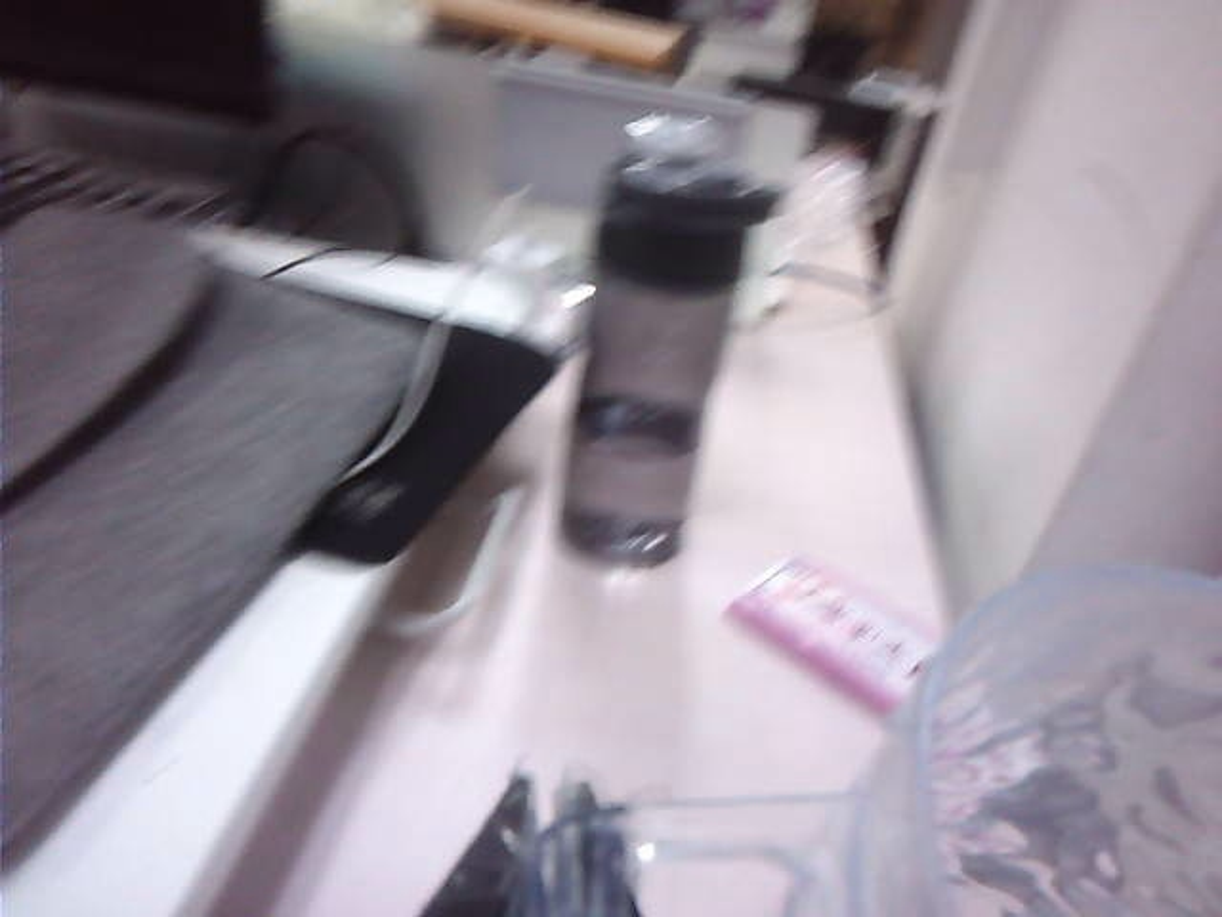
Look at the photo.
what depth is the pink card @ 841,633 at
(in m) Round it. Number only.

0.41

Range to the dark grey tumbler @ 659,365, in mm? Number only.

392

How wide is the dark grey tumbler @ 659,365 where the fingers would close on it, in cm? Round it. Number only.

6

